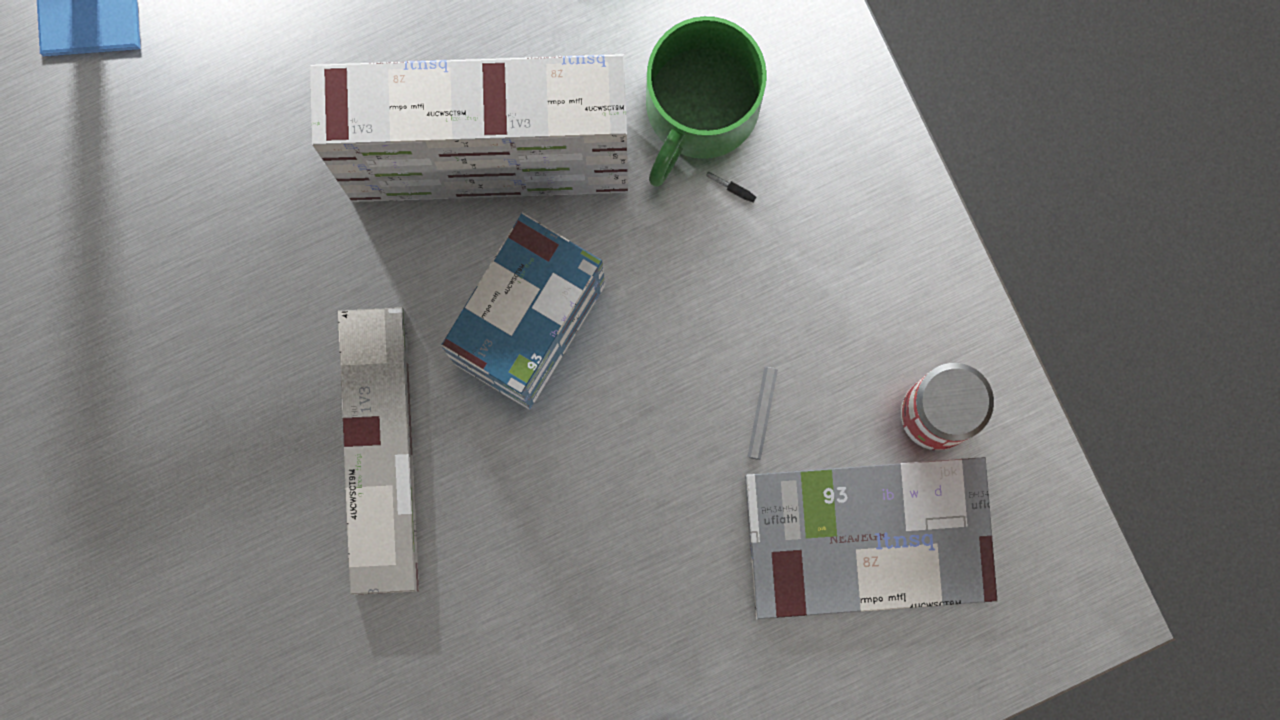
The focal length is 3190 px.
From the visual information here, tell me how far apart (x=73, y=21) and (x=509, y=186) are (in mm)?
343

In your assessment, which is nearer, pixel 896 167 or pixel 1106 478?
pixel 896 167

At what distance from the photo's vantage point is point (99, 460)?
2.290 meters

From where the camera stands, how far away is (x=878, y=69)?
2.313 meters

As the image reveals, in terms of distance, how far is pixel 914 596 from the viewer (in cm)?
225.9

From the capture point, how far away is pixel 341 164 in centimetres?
211.4

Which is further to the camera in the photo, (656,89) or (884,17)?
(884,17)

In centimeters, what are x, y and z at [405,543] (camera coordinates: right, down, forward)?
(-16.5, 12.9, 224.6)

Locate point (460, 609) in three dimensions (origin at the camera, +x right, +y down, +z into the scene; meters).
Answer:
(-0.128, 0.178, 2.282)

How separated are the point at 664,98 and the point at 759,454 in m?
0.267

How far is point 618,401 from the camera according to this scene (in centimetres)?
229.4

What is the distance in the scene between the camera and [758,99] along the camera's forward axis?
86.46 inches

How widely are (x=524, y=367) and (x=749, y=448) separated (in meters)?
0.230

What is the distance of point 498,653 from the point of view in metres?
2.279

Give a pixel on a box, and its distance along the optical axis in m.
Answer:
(378,451), 2.251 m

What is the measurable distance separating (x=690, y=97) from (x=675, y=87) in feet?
0.043

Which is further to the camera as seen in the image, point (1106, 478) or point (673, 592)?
point (1106, 478)

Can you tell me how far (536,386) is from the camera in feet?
7.284
